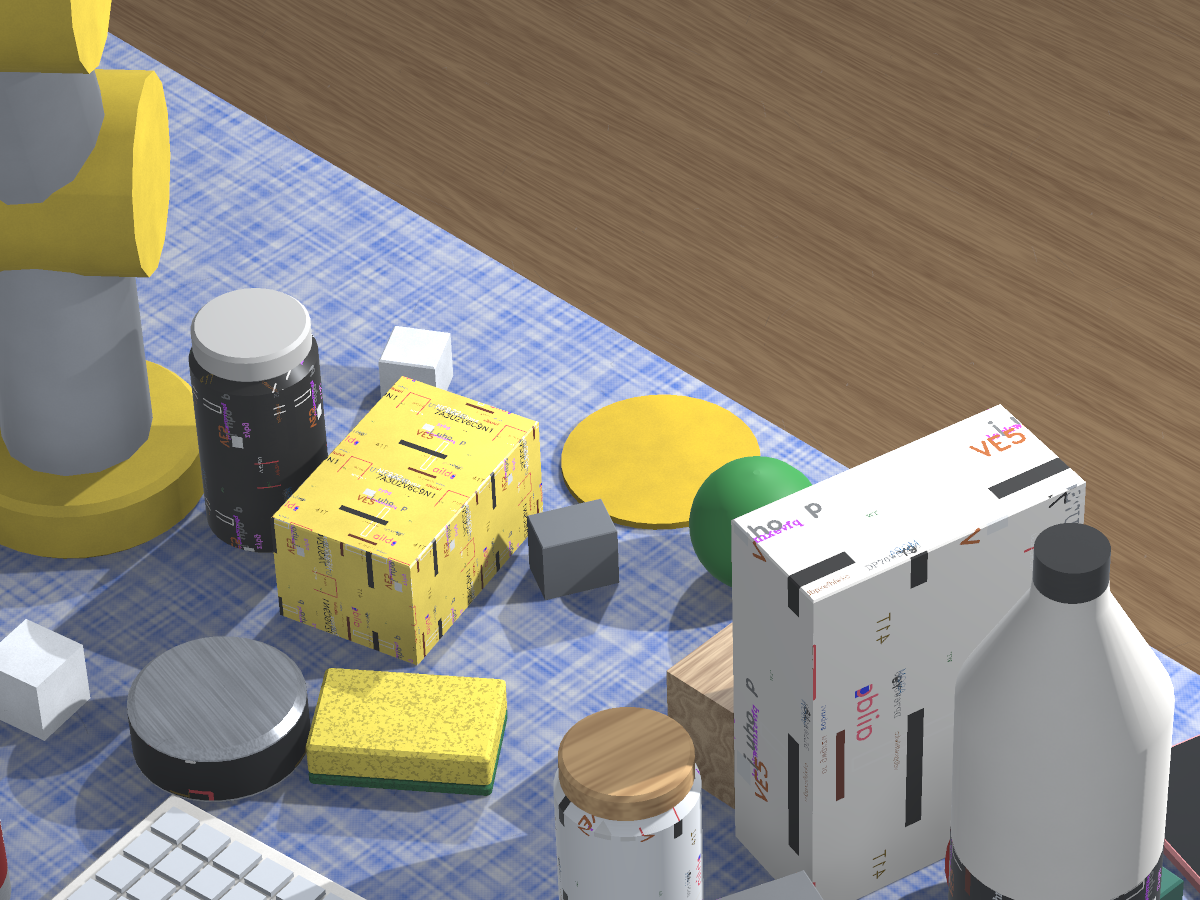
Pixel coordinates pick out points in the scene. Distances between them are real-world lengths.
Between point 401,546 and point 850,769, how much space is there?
275mm

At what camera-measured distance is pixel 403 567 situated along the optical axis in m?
2.085

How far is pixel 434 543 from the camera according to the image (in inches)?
82.62

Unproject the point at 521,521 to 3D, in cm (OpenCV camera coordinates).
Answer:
(-3.9, 3.6, 218.1)

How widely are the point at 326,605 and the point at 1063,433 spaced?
3.909 feet

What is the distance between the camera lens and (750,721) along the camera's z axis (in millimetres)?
1965

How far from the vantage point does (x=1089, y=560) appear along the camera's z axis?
1703 mm

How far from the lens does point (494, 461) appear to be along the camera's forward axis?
2140mm

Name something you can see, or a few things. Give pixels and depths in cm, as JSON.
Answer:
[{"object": "box", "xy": [407, 519], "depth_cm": 210.9}, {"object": "cube", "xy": [416, 358], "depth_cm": 225.7}]

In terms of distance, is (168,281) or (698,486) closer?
(698,486)

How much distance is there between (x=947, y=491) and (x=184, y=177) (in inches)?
26.33

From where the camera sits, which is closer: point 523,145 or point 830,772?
point 830,772

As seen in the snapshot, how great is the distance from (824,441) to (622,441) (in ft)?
3.253

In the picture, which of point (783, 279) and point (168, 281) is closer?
point (168, 281)

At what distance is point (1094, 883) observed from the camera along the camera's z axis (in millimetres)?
1769

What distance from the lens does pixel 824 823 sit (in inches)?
76.80

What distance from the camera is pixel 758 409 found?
128.06 inches

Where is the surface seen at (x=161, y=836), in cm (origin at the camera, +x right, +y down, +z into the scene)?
(-20.2, 17.8, 202.1)
